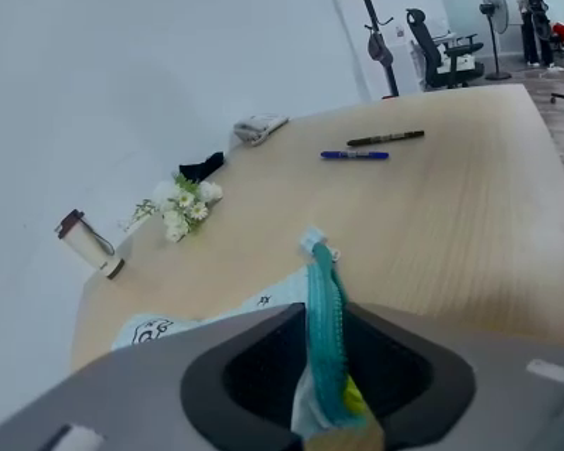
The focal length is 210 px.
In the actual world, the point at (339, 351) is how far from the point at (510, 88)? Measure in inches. My estimate is 22.9 in.
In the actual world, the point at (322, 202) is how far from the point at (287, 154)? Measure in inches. My estimate is 10.7 in.
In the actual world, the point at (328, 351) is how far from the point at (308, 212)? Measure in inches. My estimate is 7.9 in.
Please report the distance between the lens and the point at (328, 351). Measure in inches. 4.1 in.
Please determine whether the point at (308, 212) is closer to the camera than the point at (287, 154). Yes
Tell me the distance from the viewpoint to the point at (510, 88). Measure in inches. Approximately 9.0 in.
